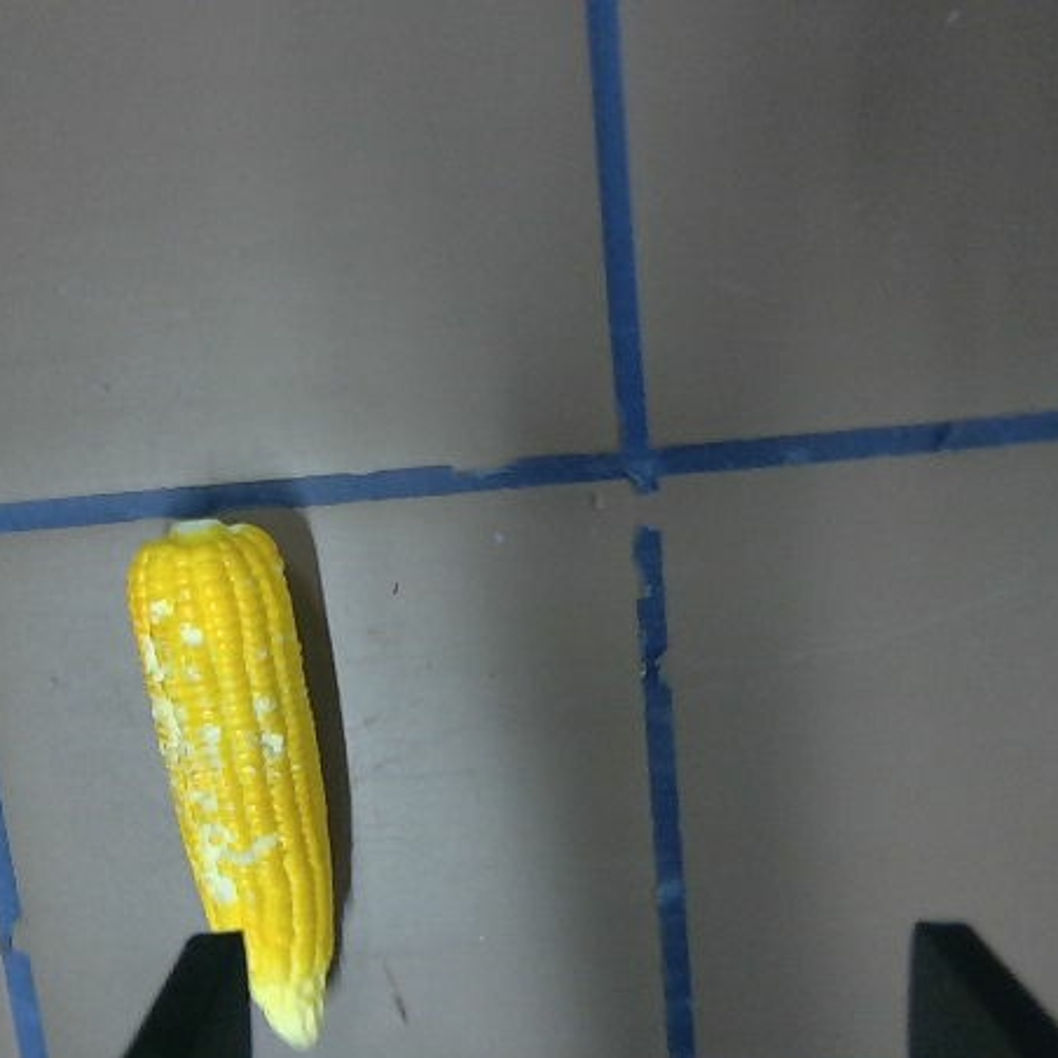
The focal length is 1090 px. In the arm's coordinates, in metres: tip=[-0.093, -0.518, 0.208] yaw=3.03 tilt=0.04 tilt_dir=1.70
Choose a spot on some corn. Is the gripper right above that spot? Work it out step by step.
Corn: pixel (207, 586)
Spot straight below the gripper: (519, 634)
Gap right in the image ≈ -0.094 m
Gap up in the image ≈ 0.028 m
Image right, in the arm's axes = (cos(yaw), sin(yaw)) = (cos(3.03), sin(3.03)) = (-0.994, 0.111)
Image up, in the arm's axes = (-sin(yaw), cos(yaw)) = (-0.111, -0.994)
Move = gap right × image right + gap up × image up = -0.094 × (-0.994, 0.111) + 0.028 × (-0.111, -0.994) = (0.090, -0.038) m
New position = tip + move = (-0.093, -0.518) + (0.090, -0.038) = (-0.003, -0.556) m
Distance to move = √(0.090² + (-0.038)²) = 0.098 m
Lined up (within 0.02 m)? 0.098 ≥ 0.02, so no
